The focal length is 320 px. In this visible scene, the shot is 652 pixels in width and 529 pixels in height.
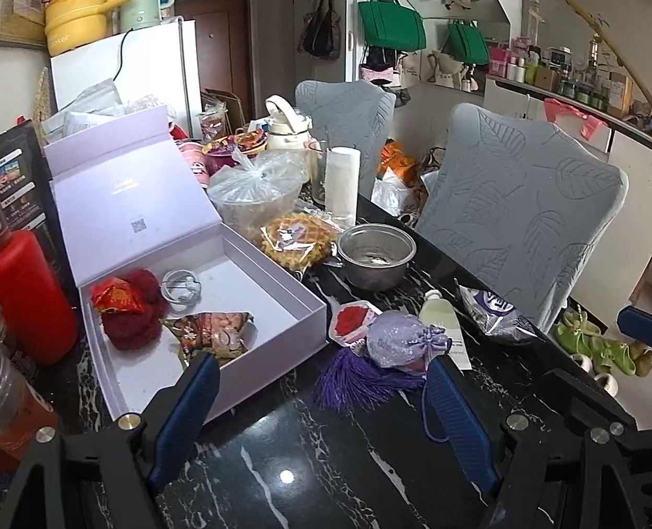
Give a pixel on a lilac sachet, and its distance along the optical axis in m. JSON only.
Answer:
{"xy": [400, 342], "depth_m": 0.286}

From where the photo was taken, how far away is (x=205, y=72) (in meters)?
3.108

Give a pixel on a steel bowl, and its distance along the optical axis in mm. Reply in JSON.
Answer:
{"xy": [377, 249], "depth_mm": 438}

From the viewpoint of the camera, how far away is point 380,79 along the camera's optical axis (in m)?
1.750

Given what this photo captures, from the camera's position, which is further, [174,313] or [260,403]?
[174,313]

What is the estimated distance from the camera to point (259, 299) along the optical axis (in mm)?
383

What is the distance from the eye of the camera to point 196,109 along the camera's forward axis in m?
0.953

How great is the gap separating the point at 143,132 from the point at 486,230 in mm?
684

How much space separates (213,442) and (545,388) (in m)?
0.256

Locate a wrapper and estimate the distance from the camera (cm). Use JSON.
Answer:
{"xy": [353, 319], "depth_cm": 34.9}

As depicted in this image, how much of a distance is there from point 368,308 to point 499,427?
297 millimetres

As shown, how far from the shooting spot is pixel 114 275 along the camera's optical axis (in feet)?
1.123

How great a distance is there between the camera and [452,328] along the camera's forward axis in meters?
0.331

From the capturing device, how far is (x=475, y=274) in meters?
0.628

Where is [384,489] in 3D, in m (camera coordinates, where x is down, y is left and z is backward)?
(0.180, -0.048, -0.208)

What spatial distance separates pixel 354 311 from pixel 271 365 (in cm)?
11.9

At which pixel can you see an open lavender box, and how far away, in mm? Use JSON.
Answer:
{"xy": [270, 303], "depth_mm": 378}

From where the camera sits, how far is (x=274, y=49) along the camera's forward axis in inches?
110.21

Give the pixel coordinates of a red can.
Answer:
[27,293]

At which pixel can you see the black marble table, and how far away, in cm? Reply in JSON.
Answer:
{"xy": [301, 465], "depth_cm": 22.7}

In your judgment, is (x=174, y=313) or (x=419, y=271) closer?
(x=174, y=313)

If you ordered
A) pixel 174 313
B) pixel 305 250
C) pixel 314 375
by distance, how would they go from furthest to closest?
pixel 305 250 → pixel 174 313 → pixel 314 375

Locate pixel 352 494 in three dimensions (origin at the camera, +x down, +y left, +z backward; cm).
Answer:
(18.2, -2.2, -20.6)
